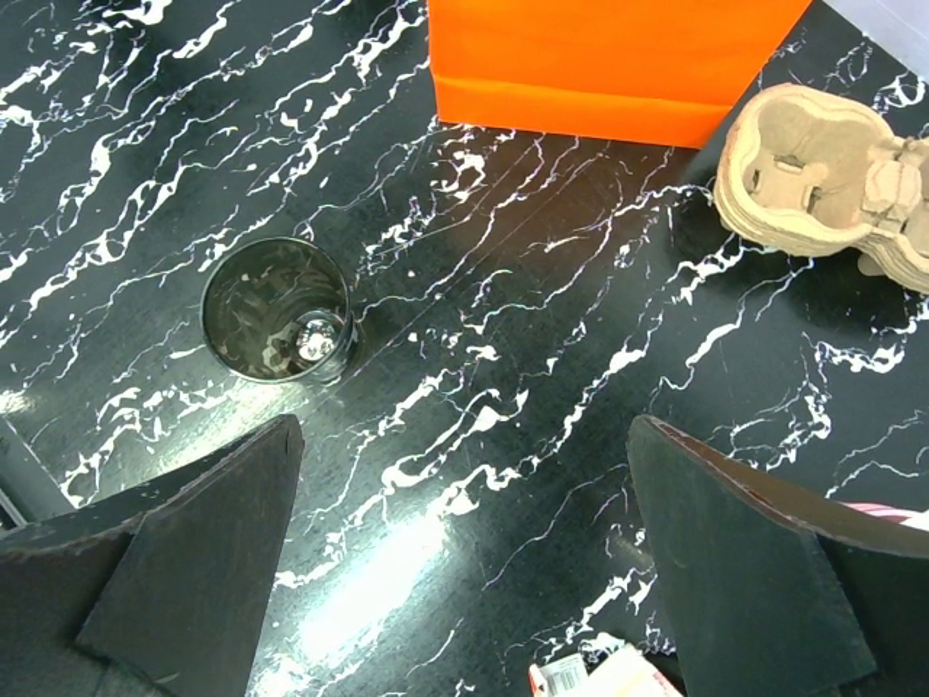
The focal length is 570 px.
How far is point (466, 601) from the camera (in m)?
0.386
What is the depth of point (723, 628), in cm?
9.5
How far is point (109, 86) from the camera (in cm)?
45.9
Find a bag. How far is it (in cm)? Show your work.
Pixel: (643, 71)
Endpoints: (433, 74), (755, 74)
Size in the image = 755 - 433 = 322 px
Actual size: about 21.1 cm
Distance from the camera = focal length * actual size / size in the image = 570 * 21.1 / 322 = 37.4 cm
